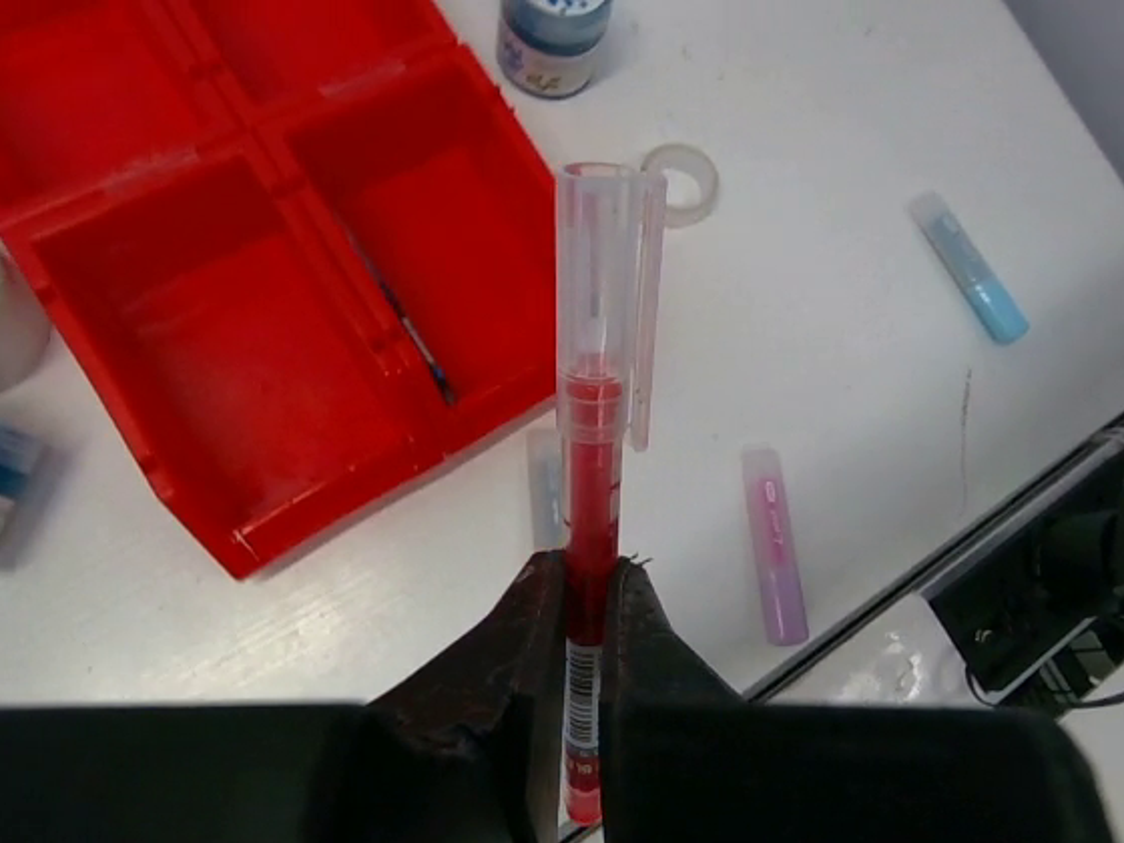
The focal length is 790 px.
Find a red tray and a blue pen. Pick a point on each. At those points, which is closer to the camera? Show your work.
Red tray: pixel (187, 155), depth ≈ 36.7 cm
Blue pen: pixel (980, 286), depth ≈ 53.5 cm
Depths: 36.7 < 53.5
Answer: red tray
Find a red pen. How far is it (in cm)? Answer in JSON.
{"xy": [611, 205], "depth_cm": 10.4}
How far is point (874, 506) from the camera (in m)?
0.502
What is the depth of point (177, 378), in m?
0.420
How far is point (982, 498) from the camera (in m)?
0.521
